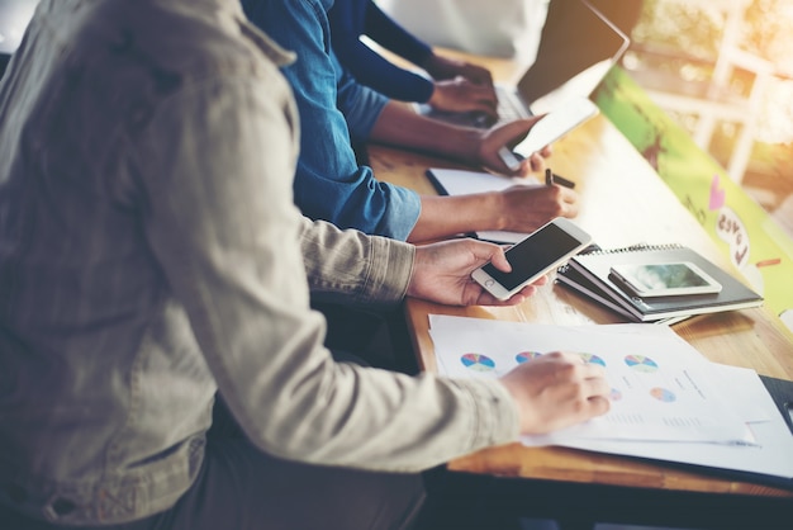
The longest side of the printed chart near [627, 363] is approximately 28.8 cm.
In camera coordinates, the printed chart near [627, 363] has a depth of 101.3 cm.
Judging by eye, the spiral notebook near [655, 307] is 109.0 cm from the camera.
